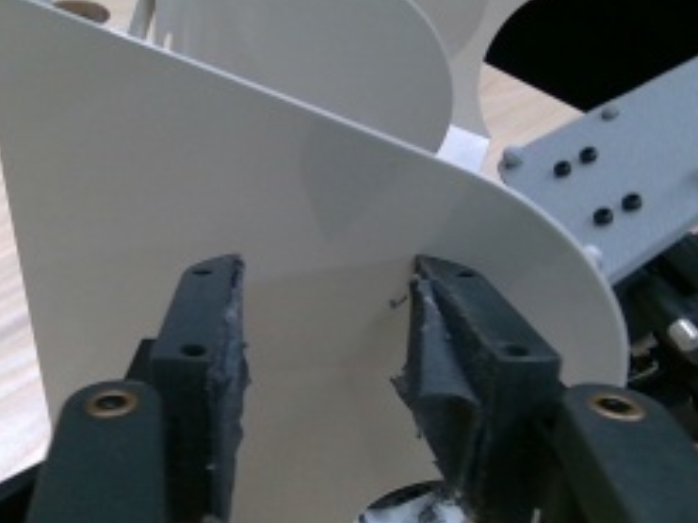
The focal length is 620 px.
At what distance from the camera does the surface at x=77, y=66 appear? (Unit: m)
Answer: 0.118 metres
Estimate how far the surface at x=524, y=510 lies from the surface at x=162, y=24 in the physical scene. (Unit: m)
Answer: 0.174 metres
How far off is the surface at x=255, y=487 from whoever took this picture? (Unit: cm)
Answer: 18.8 centimetres
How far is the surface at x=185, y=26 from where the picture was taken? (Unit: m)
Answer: 0.200 metres
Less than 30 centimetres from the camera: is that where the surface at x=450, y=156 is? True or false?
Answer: false
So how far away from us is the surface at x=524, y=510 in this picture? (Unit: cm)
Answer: 7.9 centimetres
